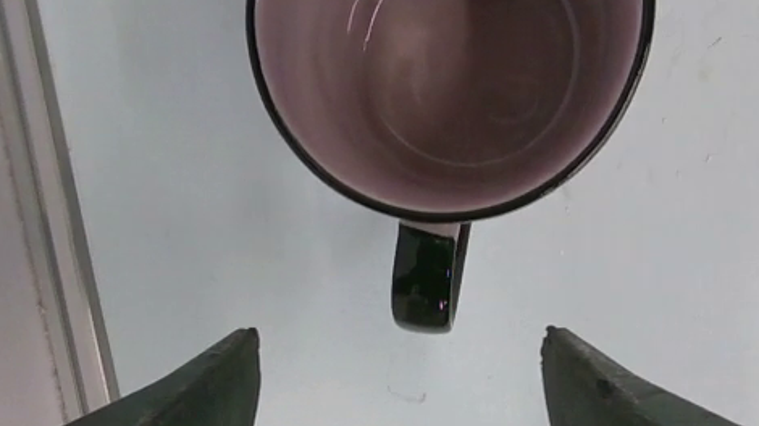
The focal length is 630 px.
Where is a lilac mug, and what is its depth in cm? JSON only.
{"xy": [448, 28], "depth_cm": 21.1}
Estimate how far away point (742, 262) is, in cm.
21.6
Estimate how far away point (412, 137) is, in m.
0.220
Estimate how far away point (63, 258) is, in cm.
26.0
